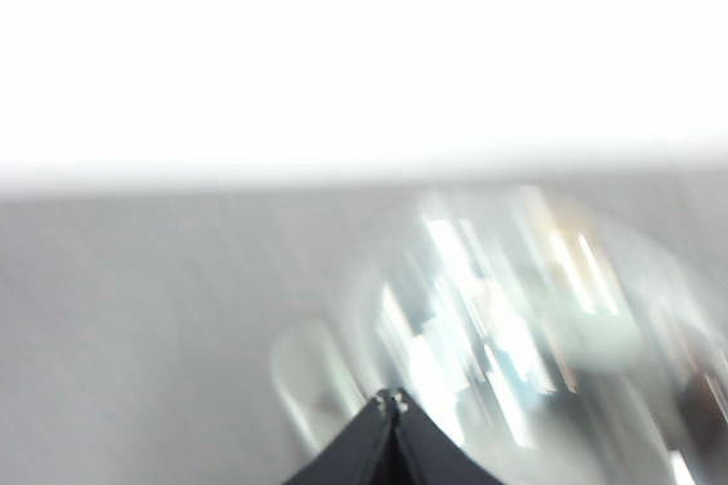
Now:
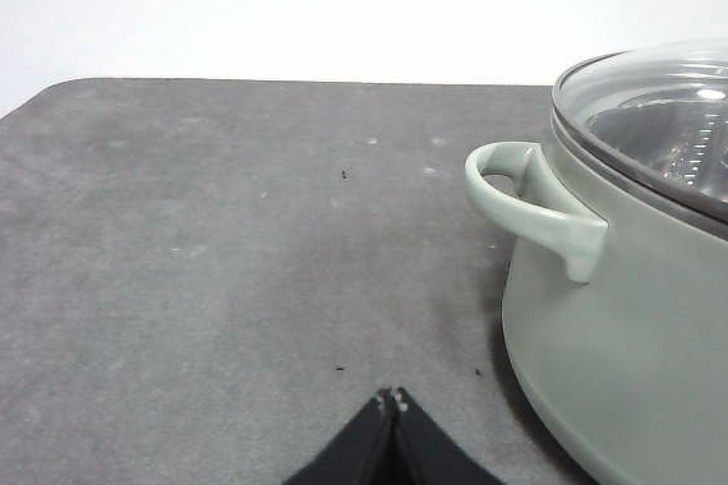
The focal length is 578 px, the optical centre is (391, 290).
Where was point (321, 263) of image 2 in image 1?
[183, 385]
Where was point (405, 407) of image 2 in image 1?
on the gripper
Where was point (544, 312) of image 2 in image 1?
hidden
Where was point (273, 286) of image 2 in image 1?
[142, 417]
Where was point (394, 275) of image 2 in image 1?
[247, 389]
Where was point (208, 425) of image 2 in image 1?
out of view
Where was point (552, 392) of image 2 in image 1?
out of view
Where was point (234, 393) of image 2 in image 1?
out of view
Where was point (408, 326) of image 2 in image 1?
[259, 442]
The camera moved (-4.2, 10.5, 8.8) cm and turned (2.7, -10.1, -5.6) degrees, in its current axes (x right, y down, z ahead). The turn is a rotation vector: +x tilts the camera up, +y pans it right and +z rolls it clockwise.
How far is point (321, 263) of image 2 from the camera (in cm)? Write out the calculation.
In image 1: (183, 385)
Lens distortion: small
Corrected for the turn = (183, 385) rotated by (-2.7, 10.1, 5.6) degrees = (282, 393)
Disparity in y = 393 - 263 = 130 px
Pixels from centre = 393 - 290 = 103 px
Depth = (focal length * move down - pixels from centre * move ahead) / disparity = (578 * 10.5 - 103 * 8.8) / 130 = (6069 - 906.4) / 130 = 5162.6 / 130 = 39.7 cm
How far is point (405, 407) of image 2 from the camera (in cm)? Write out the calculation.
In image 1: it moves with the camera, so can't triangulate
Estimated depth ≈ 11.8 cm
